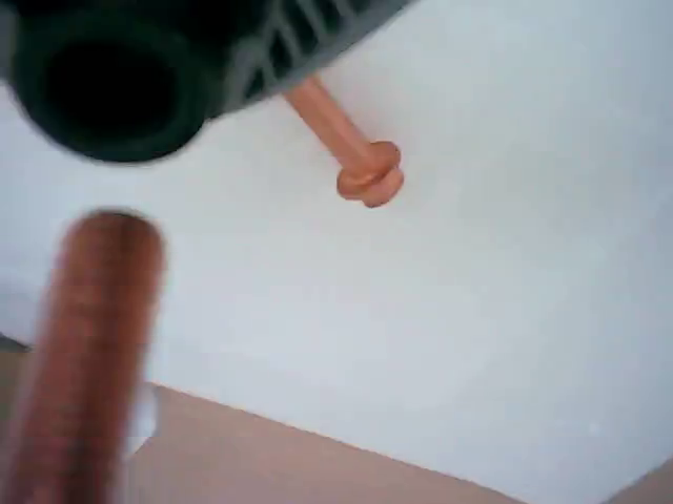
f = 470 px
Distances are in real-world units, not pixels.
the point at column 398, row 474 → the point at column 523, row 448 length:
59 mm
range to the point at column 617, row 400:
225 mm
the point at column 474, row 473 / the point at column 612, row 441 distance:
66 mm
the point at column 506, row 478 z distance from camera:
220 mm
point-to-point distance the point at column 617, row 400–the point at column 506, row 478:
64 mm
